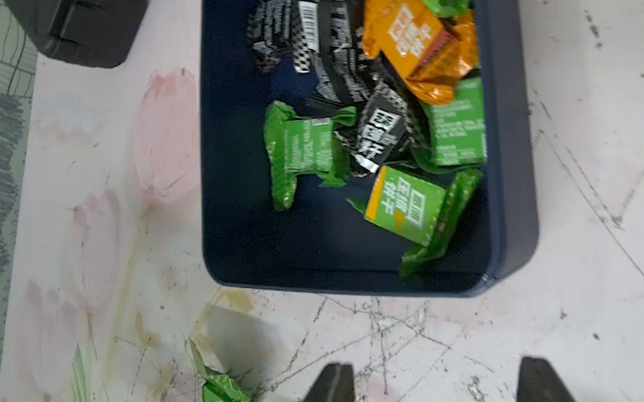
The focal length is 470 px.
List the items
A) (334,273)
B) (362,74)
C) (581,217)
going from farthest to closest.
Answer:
(334,273), (362,74), (581,217)

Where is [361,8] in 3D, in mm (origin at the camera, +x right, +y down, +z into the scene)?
(22, -99, 248)

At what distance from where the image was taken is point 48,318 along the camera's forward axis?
21.84 inches

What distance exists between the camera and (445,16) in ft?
0.689

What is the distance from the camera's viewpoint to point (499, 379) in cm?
24.8

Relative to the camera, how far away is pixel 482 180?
0.241m

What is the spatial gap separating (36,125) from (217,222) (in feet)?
1.213

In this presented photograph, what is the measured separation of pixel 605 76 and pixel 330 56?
14.8 centimetres

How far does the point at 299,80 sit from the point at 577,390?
237mm

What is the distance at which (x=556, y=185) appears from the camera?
221 millimetres

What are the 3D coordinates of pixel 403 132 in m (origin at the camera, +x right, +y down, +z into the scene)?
(0.045, -0.035, 0.250)

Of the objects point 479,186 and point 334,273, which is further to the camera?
point 334,273

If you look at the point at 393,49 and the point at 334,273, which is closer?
the point at 393,49

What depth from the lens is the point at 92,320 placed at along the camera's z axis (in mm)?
503

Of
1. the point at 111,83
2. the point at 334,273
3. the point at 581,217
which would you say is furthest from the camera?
the point at 111,83

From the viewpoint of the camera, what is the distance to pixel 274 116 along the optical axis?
32.9 centimetres

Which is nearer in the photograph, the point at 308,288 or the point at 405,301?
the point at 308,288

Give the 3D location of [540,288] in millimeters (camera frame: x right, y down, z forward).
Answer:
(111, 42, 230)

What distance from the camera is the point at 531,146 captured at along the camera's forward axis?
8.96 inches

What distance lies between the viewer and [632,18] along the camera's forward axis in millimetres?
191

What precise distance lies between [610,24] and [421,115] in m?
0.104

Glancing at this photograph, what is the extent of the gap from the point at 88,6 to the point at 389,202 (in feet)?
1.021

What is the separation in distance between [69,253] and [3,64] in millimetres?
234
